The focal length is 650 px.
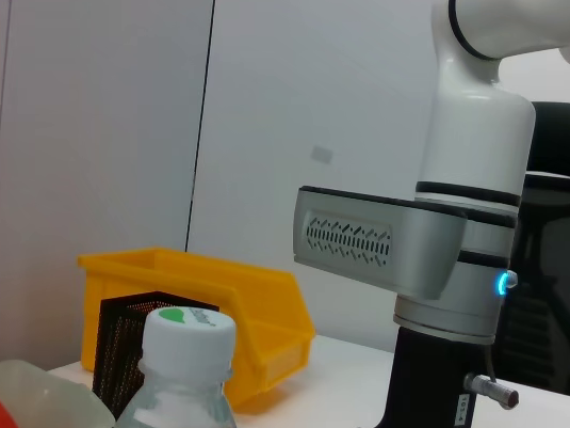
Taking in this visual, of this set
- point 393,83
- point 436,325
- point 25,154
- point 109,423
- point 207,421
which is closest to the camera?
point 207,421

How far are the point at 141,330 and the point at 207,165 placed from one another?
0.52 metres

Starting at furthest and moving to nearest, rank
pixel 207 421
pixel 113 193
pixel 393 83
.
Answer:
pixel 393 83 > pixel 113 193 > pixel 207 421

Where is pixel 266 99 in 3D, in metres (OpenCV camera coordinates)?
(-0.027, -0.168, 0.959)

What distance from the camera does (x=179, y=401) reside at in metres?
0.22

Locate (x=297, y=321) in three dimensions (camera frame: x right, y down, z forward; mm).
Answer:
(14, 116, 698)

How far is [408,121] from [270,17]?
253mm

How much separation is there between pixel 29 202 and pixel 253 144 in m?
0.38

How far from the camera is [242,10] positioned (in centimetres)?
96.3

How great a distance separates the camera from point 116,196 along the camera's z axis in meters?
0.81

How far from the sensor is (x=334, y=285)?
94.8cm

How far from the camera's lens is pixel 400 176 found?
91.3 cm

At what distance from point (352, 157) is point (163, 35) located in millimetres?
307

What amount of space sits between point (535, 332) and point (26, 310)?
4.393ft

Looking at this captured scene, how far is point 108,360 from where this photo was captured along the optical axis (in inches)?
20.23

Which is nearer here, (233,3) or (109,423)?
(109,423)

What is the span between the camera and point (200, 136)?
989mm

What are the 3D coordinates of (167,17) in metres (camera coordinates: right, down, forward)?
(-0.155, -0.260, 0.865)

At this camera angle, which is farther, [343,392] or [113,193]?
[113,193]

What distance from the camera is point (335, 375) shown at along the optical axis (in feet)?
2.47

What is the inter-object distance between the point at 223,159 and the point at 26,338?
40.9 centimetres

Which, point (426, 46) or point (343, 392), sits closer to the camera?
point (343, 392)

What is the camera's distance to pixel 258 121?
0.96m
